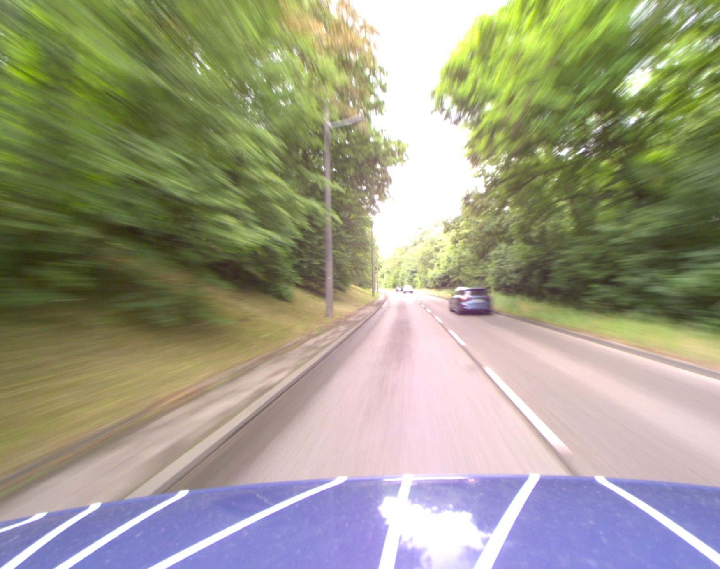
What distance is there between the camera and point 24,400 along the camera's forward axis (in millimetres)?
4772

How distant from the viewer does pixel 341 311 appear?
21301 mm

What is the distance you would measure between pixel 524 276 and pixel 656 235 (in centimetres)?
1356

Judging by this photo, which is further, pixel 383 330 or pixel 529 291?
pixel 529 291

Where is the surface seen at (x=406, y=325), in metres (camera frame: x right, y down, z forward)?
(2.07, 1.75, 15.81)

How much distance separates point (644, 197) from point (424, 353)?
9.42 m

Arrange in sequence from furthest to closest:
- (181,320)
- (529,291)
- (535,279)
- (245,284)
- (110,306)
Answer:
1. (529,291)
2. (535,279)
3. (245,284)
4. (181,320)
5. (110,306)

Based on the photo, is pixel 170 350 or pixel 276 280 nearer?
pixel 170 350

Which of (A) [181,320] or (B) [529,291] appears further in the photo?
(B) [529,291]

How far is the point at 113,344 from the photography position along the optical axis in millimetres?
6772

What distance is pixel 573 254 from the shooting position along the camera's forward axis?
37.0 feet

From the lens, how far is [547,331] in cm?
1175

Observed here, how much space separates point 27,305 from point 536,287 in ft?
68.9

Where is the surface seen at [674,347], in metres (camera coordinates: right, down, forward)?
(5.94, 1.19, 6.31)

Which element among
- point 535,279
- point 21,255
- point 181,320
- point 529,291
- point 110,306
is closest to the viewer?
point 21,255

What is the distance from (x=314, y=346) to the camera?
409 inches

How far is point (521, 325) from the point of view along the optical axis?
540 inches

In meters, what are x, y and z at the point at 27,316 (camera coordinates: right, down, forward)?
(-4.91, 0.49, 6.36)

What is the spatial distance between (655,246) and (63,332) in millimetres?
12975

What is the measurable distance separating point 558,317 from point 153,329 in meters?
11.4

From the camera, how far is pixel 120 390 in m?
5.52

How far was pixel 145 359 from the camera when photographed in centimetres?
679

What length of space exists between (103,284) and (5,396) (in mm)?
4758
